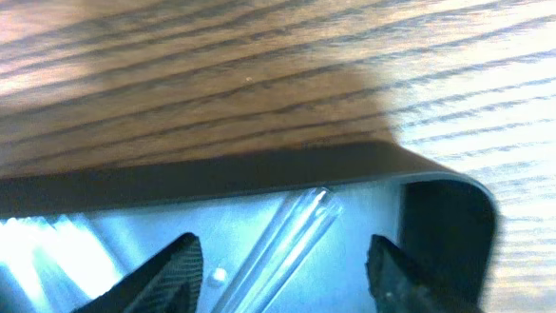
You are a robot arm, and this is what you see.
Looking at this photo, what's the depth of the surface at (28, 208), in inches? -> 3.1 in
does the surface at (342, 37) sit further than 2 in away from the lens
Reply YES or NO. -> YES
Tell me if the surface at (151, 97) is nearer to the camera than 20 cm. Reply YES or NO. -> YES
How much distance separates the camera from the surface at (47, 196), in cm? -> 8.8 cm
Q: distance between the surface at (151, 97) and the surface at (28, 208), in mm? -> 48 mm
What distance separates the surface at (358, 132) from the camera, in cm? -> 11.6 cm
